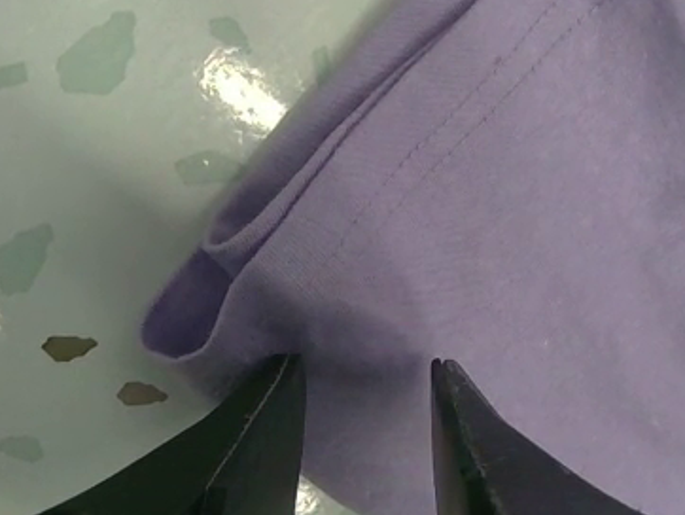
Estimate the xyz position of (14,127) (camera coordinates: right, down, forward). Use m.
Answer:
(-0.055, -0.022, 0.129)

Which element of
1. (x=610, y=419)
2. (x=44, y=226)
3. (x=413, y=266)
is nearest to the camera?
(x=44, y=226)

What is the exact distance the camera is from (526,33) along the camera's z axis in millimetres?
149

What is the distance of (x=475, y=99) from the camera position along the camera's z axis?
0.492ft

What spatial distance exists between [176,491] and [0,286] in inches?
2.70

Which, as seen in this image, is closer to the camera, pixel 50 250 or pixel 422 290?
pixel 50 250

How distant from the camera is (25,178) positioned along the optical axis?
0.132 meters

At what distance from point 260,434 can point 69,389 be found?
0.055 metres

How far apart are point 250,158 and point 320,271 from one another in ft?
0.085

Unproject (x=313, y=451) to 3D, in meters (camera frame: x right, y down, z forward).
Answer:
(-0.006, 0.042, 0.159)

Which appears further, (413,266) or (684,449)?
(684,449)

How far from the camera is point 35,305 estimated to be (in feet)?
0.449

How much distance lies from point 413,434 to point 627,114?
0.284 ft

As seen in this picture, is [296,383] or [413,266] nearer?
[296,383]

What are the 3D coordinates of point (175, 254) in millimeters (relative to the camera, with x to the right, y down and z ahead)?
(-31, -1, 143)

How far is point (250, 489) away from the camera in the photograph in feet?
0.310

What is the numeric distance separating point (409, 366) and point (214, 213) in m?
0.054

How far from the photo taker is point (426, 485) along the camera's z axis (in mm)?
170

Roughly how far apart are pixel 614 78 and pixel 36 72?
115 millimetres

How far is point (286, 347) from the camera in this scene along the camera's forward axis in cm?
15.2

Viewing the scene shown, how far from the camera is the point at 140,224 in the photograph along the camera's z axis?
13.9cm

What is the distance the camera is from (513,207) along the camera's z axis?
160mm

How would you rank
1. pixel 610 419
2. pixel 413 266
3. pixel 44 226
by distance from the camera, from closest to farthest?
pixel 44 226
pixel 413 266
pixel 610 419
